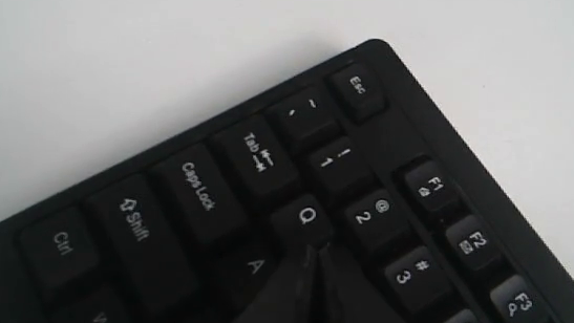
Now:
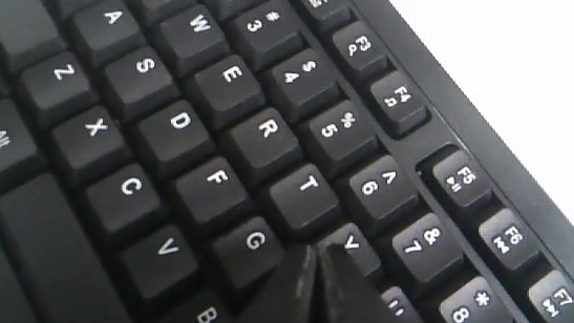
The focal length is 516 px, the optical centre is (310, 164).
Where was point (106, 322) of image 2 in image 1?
out of view
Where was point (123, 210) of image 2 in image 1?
out of view
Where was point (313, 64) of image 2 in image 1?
out of view
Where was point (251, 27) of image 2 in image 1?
[400, 279]
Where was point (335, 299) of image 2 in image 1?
on the gripper
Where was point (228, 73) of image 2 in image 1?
out of view
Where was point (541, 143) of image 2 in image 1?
out of view
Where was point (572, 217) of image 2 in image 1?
out of view
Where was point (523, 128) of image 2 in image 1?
out of view
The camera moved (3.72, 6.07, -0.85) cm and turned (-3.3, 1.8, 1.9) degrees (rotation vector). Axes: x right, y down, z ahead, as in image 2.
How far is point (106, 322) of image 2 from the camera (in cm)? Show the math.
Match in image 1: out of view, so can't triangulate
Depth by eye ≈ 12.1 cm
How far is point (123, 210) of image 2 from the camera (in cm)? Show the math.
Match in image 1: out of view, so can't triangulate
Depth by eye ≈ 12.8 cm
